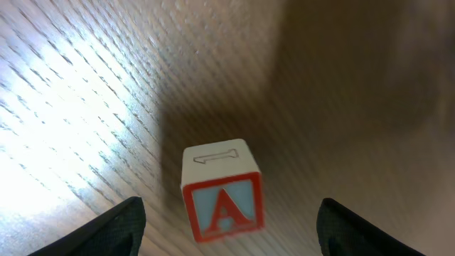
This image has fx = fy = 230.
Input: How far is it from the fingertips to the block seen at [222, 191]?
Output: 1.4 centimetres
